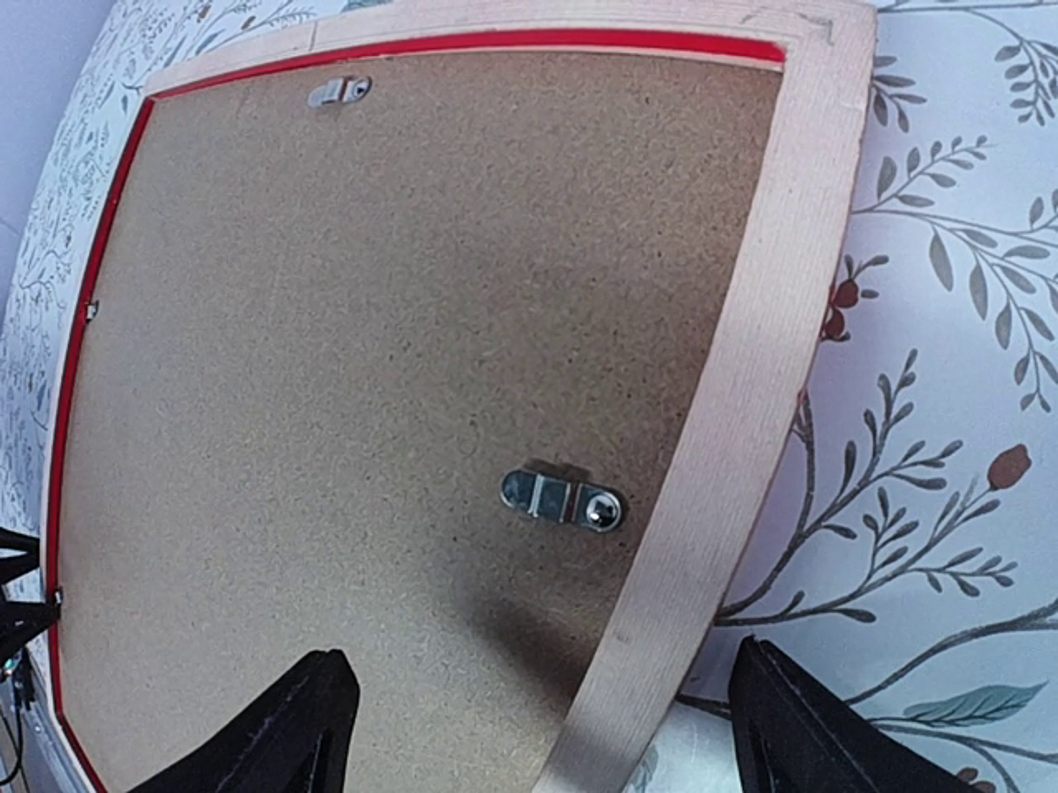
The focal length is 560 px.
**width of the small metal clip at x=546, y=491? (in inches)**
0.4 in

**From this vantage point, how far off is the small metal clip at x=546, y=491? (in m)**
0.108 m

